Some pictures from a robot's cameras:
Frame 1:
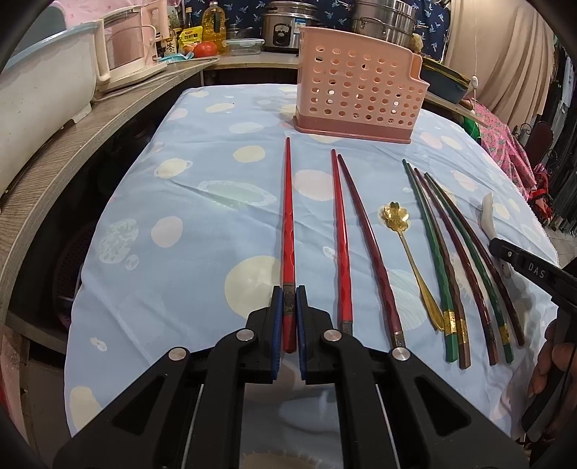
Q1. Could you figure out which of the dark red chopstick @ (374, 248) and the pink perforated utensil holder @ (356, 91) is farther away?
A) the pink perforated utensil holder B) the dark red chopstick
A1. A

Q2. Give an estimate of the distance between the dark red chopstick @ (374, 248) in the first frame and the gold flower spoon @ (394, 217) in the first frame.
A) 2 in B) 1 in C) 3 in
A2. A

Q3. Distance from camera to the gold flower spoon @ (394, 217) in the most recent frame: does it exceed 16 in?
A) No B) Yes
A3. A

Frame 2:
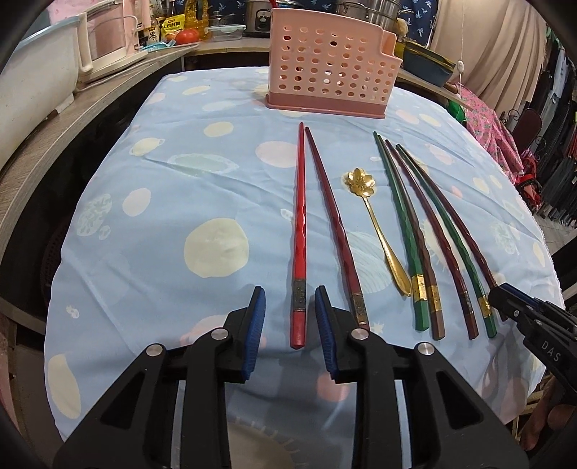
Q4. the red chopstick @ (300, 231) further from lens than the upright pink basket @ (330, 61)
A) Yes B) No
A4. B

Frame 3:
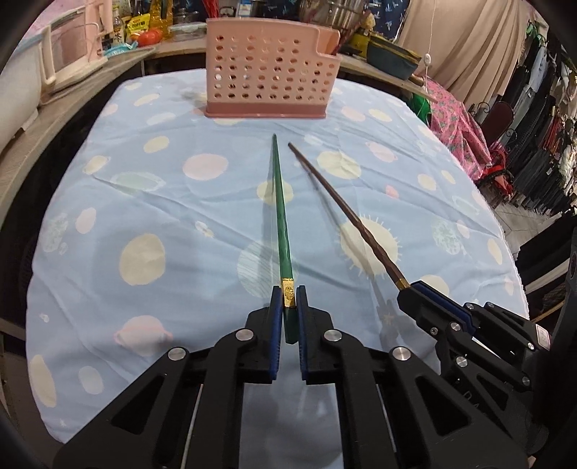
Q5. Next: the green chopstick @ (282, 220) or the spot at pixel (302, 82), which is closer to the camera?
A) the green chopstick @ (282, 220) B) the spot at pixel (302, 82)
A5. A

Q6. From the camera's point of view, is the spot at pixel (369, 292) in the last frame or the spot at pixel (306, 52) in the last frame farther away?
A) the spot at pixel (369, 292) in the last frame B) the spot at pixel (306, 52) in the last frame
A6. B

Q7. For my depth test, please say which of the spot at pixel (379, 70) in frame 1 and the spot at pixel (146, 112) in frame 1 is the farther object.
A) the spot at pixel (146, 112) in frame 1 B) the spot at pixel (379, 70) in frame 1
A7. A

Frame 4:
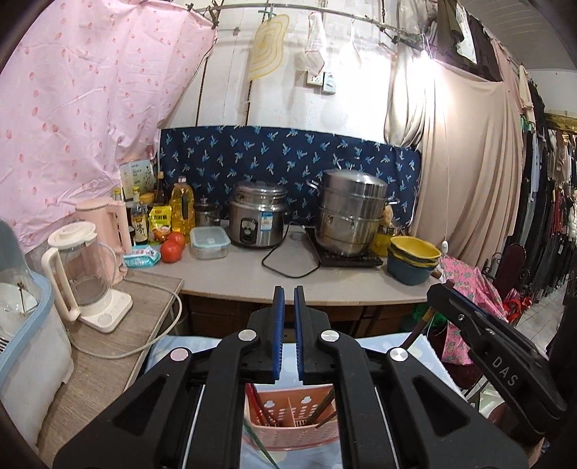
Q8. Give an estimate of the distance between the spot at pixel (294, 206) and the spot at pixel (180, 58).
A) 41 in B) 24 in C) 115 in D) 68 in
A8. A

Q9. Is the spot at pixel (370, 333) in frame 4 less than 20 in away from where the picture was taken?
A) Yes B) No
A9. B

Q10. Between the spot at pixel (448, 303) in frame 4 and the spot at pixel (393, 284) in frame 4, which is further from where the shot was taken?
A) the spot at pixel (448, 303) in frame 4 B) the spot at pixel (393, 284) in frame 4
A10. B

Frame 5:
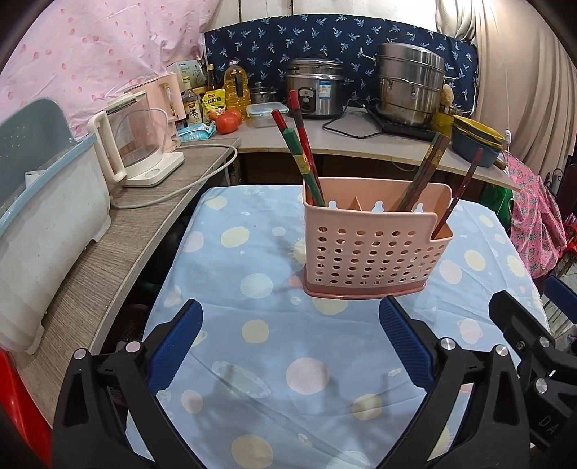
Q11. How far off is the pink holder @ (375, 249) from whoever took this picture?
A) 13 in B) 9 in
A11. B

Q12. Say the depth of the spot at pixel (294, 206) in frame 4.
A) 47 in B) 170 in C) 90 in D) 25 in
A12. A

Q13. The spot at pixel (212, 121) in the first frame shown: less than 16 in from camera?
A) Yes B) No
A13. A

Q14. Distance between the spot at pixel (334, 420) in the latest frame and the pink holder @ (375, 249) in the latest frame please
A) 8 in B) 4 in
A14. A

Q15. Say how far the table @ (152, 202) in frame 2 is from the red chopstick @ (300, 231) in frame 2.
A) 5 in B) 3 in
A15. A

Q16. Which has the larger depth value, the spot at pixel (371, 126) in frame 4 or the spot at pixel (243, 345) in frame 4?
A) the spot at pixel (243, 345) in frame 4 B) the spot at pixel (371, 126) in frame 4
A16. B

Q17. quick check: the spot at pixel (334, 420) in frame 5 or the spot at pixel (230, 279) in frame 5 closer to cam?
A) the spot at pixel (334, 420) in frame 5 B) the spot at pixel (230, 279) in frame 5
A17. A

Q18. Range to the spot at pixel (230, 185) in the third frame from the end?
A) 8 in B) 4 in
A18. A

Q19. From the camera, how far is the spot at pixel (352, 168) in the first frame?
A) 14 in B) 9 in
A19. B

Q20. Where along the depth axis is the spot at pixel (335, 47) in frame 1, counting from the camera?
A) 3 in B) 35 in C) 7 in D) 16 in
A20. C

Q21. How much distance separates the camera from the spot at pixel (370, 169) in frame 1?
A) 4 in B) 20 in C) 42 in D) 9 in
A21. D

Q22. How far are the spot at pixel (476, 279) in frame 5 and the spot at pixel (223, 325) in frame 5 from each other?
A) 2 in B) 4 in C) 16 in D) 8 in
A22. C

